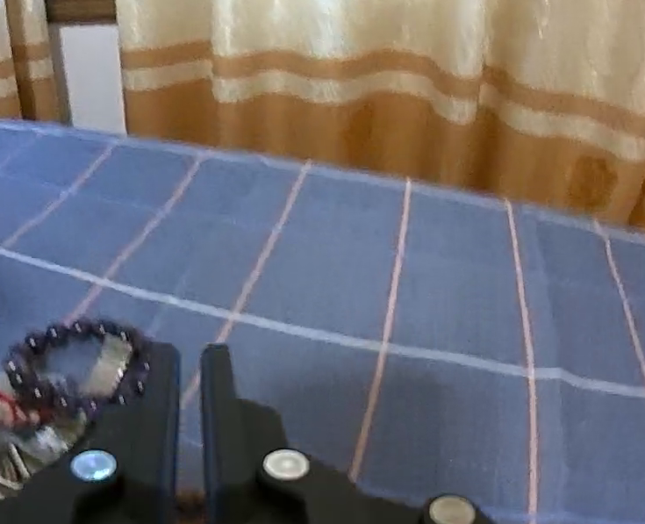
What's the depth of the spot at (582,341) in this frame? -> 0.321 m
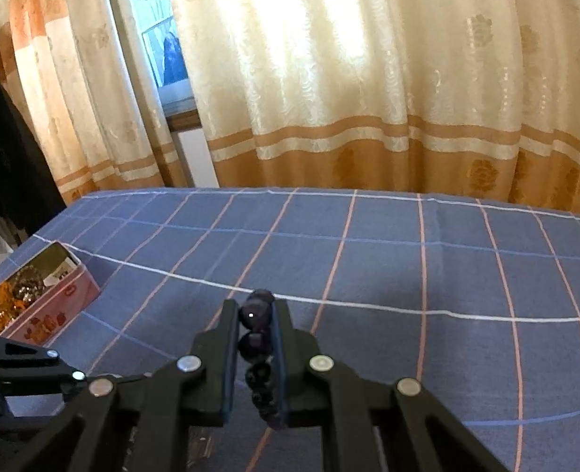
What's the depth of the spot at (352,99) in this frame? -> 0.668 m
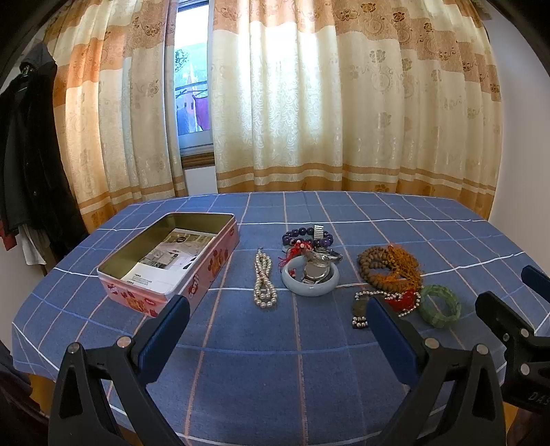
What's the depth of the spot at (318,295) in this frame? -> 0.238 m
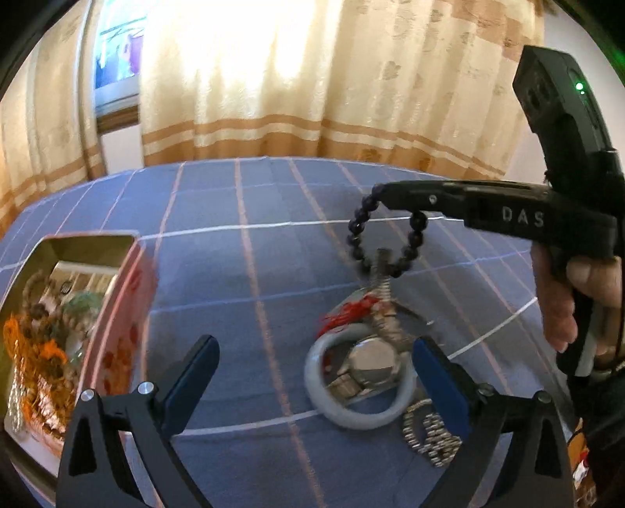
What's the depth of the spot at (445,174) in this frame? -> 0.998 m
